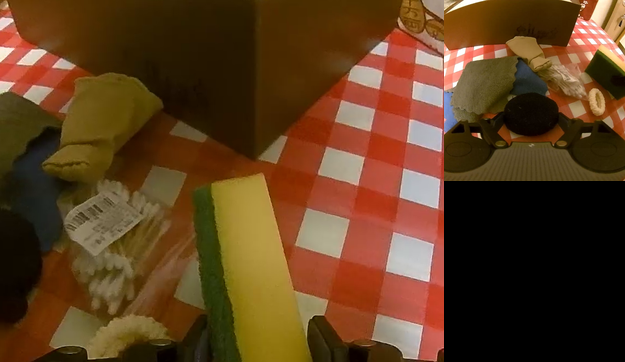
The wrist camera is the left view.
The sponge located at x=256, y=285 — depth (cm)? It's 13.1 centimeters away.
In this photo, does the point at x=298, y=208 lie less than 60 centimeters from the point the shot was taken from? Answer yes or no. yes
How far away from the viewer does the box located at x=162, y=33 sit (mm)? Its depth is about 250 millimeters.
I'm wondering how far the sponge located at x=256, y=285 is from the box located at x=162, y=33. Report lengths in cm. That's roughly 18.2 centimeters.
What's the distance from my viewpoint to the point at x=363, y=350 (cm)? 8.8 centimeters or so.
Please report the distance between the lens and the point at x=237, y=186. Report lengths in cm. It's 15.9 centimeters away.
